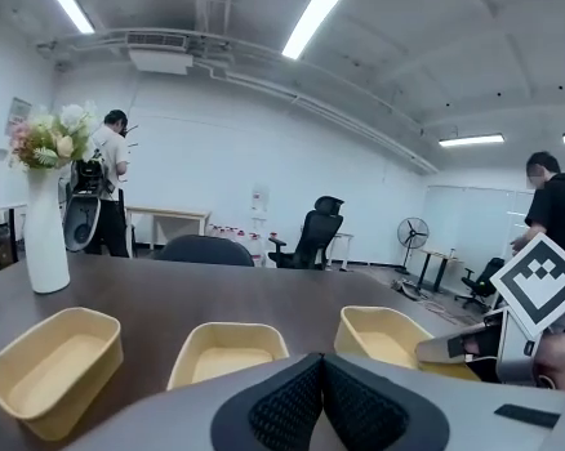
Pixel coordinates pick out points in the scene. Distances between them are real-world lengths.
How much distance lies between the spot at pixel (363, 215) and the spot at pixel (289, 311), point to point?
12 feet
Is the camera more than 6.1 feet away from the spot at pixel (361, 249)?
yes
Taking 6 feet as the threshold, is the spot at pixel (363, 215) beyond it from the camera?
yes
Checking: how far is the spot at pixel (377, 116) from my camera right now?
11 feet
